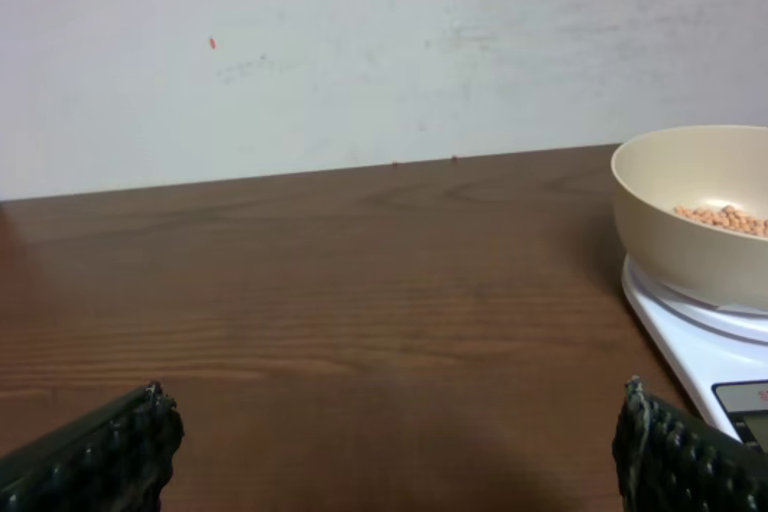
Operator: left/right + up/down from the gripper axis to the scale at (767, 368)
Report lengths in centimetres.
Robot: right by 20.4 cm and down by 9.9 cm
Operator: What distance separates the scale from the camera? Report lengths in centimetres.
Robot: around 25.7 cm
